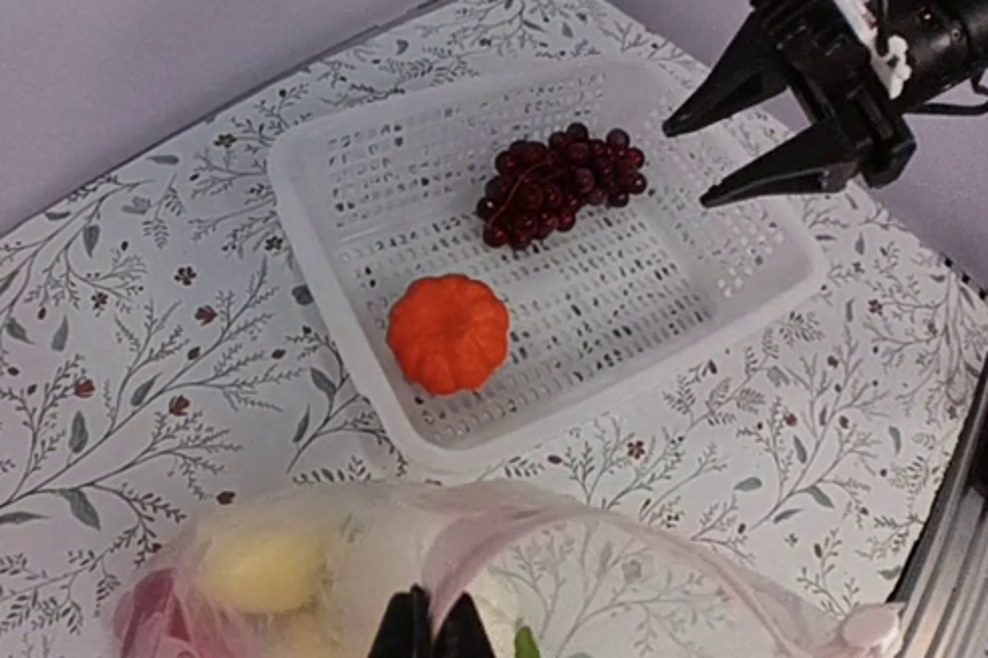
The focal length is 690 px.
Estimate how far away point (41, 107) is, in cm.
47.5
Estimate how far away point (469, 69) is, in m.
0.68
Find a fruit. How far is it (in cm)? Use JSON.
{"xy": [449, 324], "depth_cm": 43.1}
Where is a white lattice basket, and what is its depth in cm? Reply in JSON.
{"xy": [628, 298], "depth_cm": 53.6}
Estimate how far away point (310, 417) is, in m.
0.45
